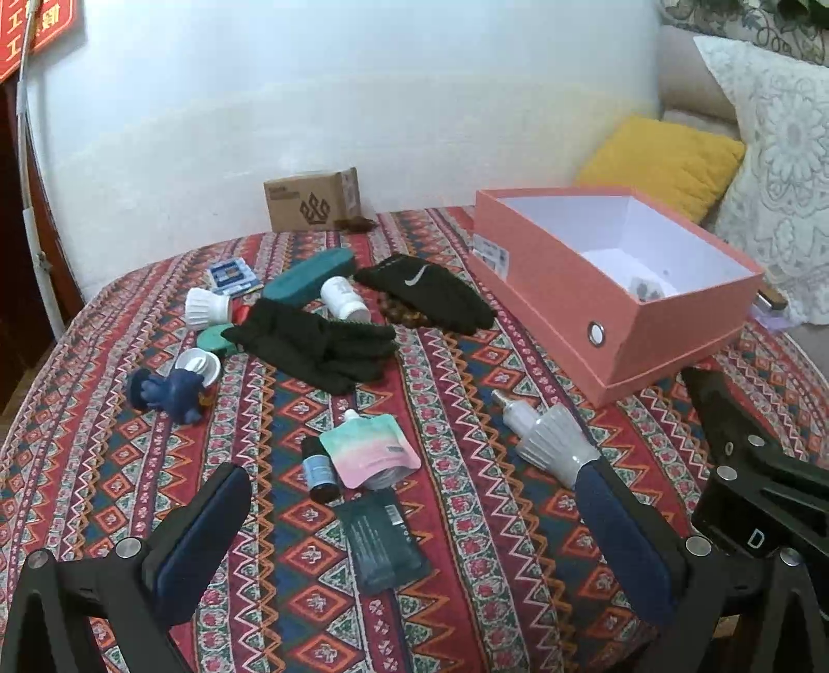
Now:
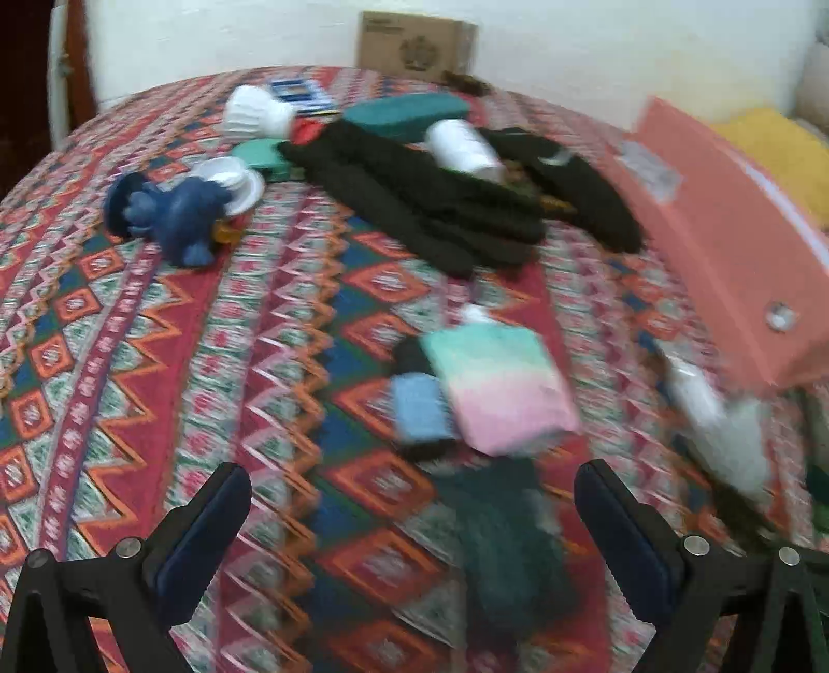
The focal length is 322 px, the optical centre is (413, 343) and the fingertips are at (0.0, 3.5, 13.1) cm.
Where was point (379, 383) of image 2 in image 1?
[300, 465]
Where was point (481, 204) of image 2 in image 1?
[351, 341]
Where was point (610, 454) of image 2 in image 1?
[449, 476]
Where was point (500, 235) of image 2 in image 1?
[365, 359]
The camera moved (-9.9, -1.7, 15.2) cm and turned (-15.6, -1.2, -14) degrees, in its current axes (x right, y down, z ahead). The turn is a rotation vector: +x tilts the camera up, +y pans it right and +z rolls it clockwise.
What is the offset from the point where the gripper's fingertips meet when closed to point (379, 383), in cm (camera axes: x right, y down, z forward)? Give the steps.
Match in image 1: (300, 465)
Lens distortion: too large to triangulate
Depth by eye: about 17.0 cm
Right of the camera = (x - centre x) * depth / focal length = (379 - 413) * 17.0 / 322 = -1.8 cm
Down from the camera = (y - centre y) * depth / focal length = (383 - 343) * 17.0 / 322 = 2.1 cm
From the fingertips = (right, down, depth) - fingertips = (-1.8, 2.1, 17.0) - (0.0, 3.5, 13.1) = (-1.8, -1.4, 3.9) cm
Between the fingers? no
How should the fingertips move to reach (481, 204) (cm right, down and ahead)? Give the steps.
Match in image 1: (351, 341)
Lens distortion: small
With the camera's turn undone = (351, 341) rotated by (15.6, 1.2, 14) degrees = (369, 237)
Disparity in x = 369 - 481 = -112 px
Pixels from centre = 369 - 413 = -44 px
Depth = (focal length * move right - pixels from centre * move ahead) / disparity = (322 * (-9.9) - (-44) * 15.2) / (-112) = (-3187.8 - (-668.8)) / (-112) = -2519 / (-112) = 22.5 cm
Right of the camera: about 5.2 cm
Down from the camera: about -10.6 cm
From the fingertips = (right, down, depth) - fingertips = (5.2, -10.6, 22.5) - (0.0, 3.5, 13.1) = (5.2, -14.1, 9.4) cm
Between the fingers? no
